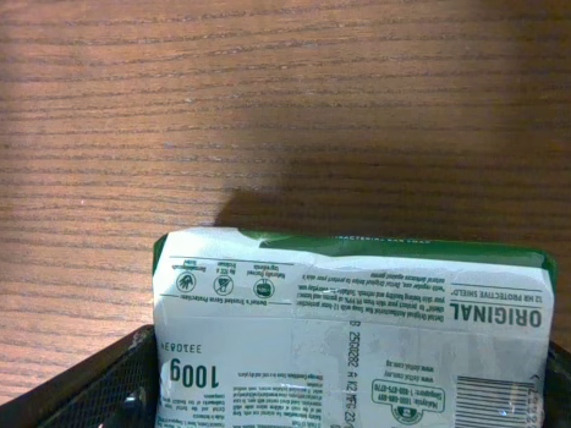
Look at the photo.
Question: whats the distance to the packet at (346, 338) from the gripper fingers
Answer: about 1.3 cm

